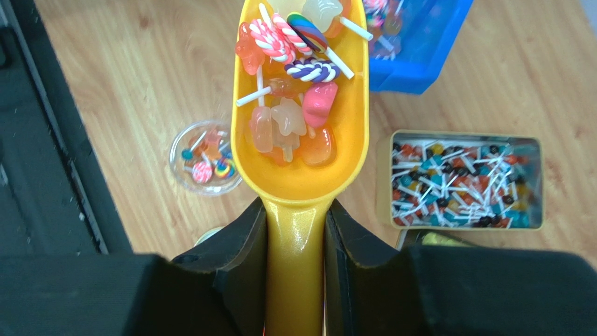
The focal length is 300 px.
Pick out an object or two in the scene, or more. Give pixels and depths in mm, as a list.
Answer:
- yellow scoop [295,183]: 123 mm

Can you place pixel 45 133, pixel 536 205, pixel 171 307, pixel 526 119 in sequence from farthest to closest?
1. pixel 526 119
2. pixel 536 205
3. pixel 45 133
4. pixel 171 307

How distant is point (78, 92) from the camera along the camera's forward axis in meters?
0.371

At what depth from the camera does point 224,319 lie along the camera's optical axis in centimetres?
6.0

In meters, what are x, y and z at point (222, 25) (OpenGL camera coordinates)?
(-0.100, 0.188, -0.393)

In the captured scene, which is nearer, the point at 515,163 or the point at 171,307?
the point at 171,307

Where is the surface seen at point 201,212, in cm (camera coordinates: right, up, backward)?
(-12.1, -5.5, -37.5)

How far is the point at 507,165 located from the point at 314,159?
377mm

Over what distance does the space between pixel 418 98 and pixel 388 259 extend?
0.385 m

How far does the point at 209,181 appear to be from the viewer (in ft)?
1.239

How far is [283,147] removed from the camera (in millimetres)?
130

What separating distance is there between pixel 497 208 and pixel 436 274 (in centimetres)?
43.1

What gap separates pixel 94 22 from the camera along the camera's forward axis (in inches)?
14.91

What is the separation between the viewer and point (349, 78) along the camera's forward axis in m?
0.126

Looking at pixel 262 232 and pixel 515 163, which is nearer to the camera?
pixel 262 232

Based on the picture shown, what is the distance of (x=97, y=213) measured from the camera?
0.383 metres

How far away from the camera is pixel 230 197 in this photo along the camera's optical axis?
1.246 ft

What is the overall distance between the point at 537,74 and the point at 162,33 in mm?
519
